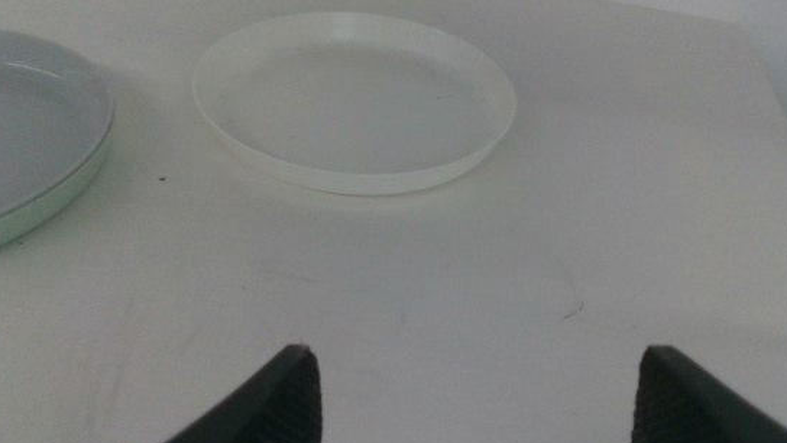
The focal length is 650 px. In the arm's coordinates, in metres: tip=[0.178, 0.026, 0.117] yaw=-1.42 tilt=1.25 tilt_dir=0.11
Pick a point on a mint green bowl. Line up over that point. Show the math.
Mint green bowl: pixel (87, 159)
Going straight down, the gripper lands: below the image
Error right in the image ≈ -0.171 m
Error up in the image ≈ 0.188 m
Image right, in the arm's axes = (cos(yaw), sin(yaw)) = (cos(-1.42), sin(-1.42)) = (0.150, -0.989)
Image up, in the arm's axes = (-sin(yaw), cos(yaw)) = (0.989, 0.150)
Move = error right · image right + error up · image up = -0.171 · (0.150, -0.989) + 0.188 · (0.989, 0.150) = (0.160, 0.197) m
Goal = tip + move = (0.178, 0.026) + (0.160, 0.197) = (0.338, 0.223) m
Length of the move = √(0.160² + 0.197²) = 0.254 m
Lined up before moving (within 0.02 m)? 0.254 ≥ 0.02, so no
